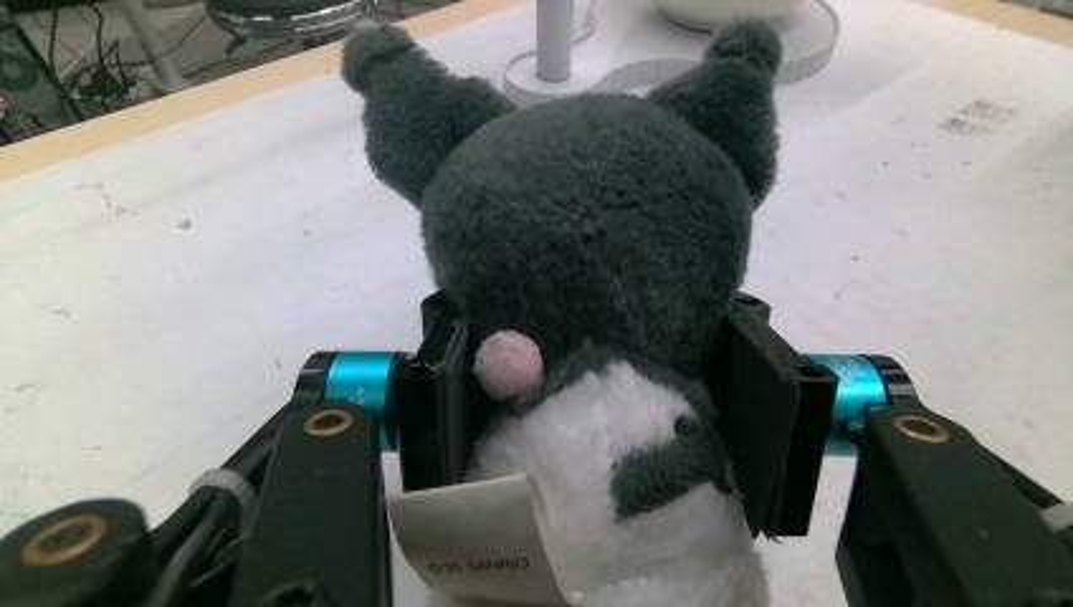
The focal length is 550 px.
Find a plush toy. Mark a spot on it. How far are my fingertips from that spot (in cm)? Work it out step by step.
Where the fingertips would meet: at (583, 339), depth ≈ 11.4 cm
Plush toy: at (585, 196), depth ≈ 8.0 cm
Forward = object depth - fingertip depth = 8.0 - 11.4 = -3.4 cm
Right of the fingertips ≈ -0.2 cm
Down from the fingertips ≈ -2.3 cm
Total distance = sqrt(forward^2 + right^2 + down^2) = sqrt((-3.4)^2 + (-0.2)^2 + (-2.3)^2) = 4.1 cm
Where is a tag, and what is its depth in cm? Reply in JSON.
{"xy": [471, 527], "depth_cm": 6.9}
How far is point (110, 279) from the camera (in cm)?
22.8
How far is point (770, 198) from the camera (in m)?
0.26
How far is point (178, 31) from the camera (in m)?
1.75
